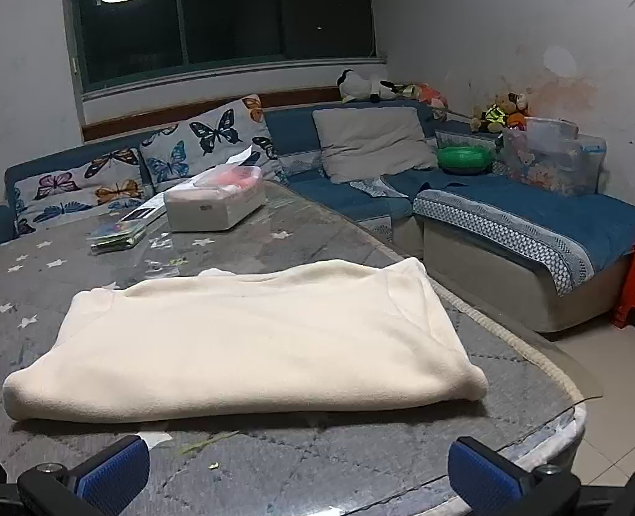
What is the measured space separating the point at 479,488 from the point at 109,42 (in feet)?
10.222

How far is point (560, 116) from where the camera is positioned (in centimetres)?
192.5

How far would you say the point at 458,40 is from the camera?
2435 mm

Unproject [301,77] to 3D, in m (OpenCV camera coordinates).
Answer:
(-0.092, -1.178, 2.851)

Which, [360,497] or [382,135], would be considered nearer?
[360,497]

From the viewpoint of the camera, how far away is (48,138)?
1.963m

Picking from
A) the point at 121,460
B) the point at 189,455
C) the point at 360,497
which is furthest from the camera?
the point at 189,455

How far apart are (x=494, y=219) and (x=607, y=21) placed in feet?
3.654

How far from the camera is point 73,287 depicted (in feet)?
1.404

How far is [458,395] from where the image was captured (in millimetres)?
222

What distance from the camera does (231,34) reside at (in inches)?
111.03

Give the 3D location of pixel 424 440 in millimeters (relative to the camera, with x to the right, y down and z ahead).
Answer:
(53, 88, 210)

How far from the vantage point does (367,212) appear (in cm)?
183.3

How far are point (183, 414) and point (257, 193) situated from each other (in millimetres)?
418

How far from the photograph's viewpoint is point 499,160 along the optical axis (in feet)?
6.815

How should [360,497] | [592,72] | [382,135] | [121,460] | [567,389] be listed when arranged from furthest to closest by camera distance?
[382,135]
[592,72]
[567,389]
[360,497]
[121,460]

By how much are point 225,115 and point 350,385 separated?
6.760 feet

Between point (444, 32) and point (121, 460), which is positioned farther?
point (444, 32)

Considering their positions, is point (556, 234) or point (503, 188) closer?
point (556, 234)

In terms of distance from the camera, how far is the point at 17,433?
224 mm

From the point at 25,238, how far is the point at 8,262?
0.420 feet

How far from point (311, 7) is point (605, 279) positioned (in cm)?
262.1

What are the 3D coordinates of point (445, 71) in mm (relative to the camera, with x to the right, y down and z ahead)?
(779, -1163, 2623)
